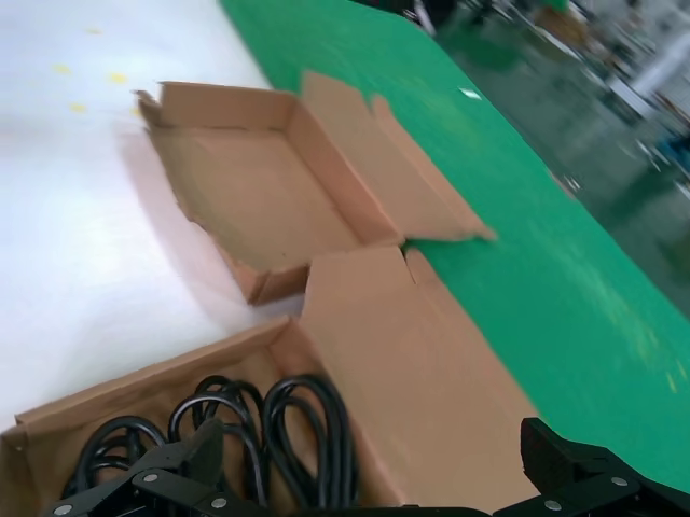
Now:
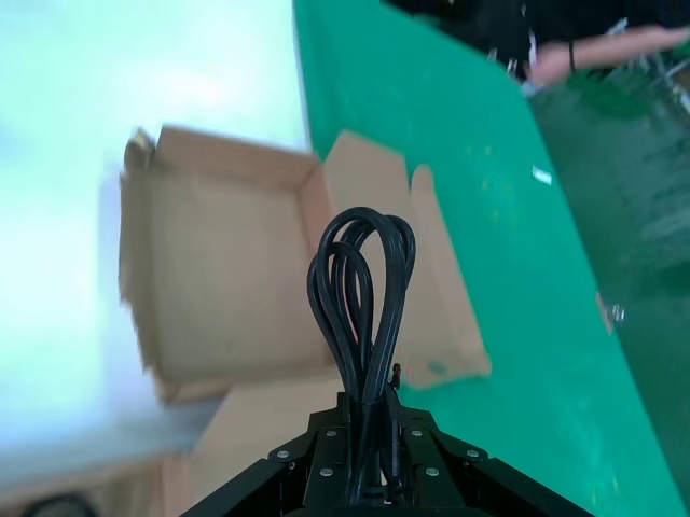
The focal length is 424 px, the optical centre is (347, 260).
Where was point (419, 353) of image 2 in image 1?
[438, 229]
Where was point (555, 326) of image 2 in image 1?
[530, 200]
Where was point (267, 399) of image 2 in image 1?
[343, 263]
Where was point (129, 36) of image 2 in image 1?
[87, 30]
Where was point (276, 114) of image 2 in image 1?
[239, 76]
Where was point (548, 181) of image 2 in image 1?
[477, 97]
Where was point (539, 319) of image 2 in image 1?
[515, 196]
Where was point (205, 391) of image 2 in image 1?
[290, 268]
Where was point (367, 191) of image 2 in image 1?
[343, 115]
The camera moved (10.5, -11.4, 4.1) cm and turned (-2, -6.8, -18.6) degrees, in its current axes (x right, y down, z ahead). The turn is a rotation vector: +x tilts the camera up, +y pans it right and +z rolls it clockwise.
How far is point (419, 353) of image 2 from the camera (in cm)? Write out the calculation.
In image 1: (438, 229)
Lens distortion: small
Without the rotation = (438, 229) rotated by (2, 6.8, 18.6) degrees = (499, 253)
Parallax in y = 253 - 353 = -100 px
Pixels from centre = 253 - 260 = -7 px
Depth = (focal length × move down - pixels from centre × move ahead) / parallax = (424 × (-11.4) - (-7) × 4.1) / (-100) = (-4833.6 - (-28.7)) / (-100) = -4804.9 / (-100) = 48.0 cm
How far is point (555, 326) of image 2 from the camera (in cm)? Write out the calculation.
In image 1: (530, 200)
Lens distortion: small
Without the rotation = (530, 200) rotated by (2, 6.8, 18.6) degrees = (606, 255)
Parallax in y = 255 - 326 = -71 px
Pixels from centre = 255 - 260 = -5 px
Depth = (focal length × move down - pixels from centre × move ahead) / parallax = (424 × (-11.4) - (-5) × 4.1) / (-71) = (-4833.6 - (-20.5)) / (-71) = -4813.1 / (-71) = 67.8 cm
